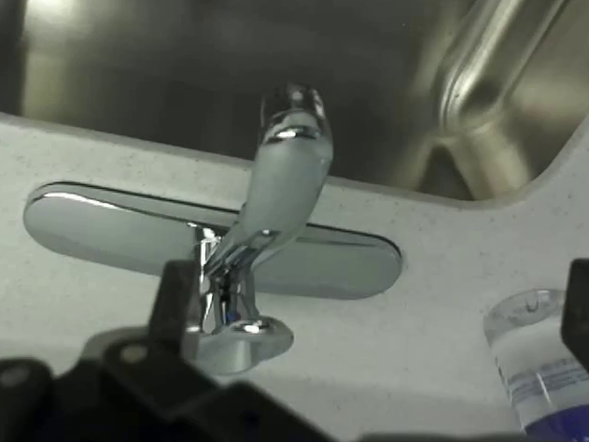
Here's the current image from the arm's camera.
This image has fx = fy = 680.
pixel (319,154) depth: 23.4 cm
pixel (471,65) depth: 53.7 cm
the nozzle at (291,175) depth: 23.9 cm
pixel (510,367) depth: 51.4 cm
pixel (493,226) depth: 47.3 cm
pixel (46,184) depth: 41.2 cm
